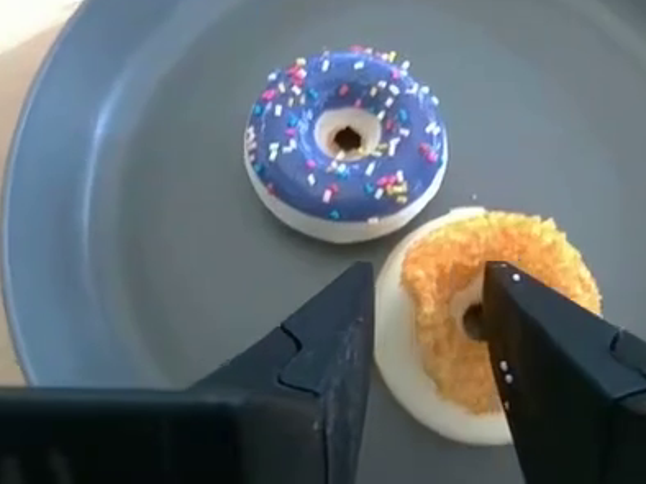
how do i move the hand so it points straight at the grey plate at (635,130), left/right and up/down
No need to be exact. Spell it out.
right: seven centimetres, up: two centimetres
If the end effector travels 8.4 centimetres straight along where it's pointed, does it stop short of the grey plate at (635,130)?
no
For this image, determine the depth of the sprinkled donut at (345,133). No need to be exact. Spell it out.
thirteen centimetres
Please say if the sprinkled donut at (345,133) is on the left or right of the tool.
left
